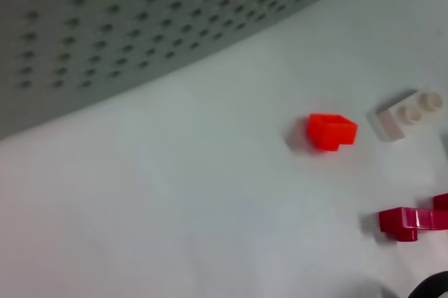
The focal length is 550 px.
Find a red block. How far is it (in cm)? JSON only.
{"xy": [330, 132], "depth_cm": 23.5}
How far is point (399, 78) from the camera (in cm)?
27.5
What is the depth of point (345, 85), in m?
0.261
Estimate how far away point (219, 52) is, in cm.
24.1
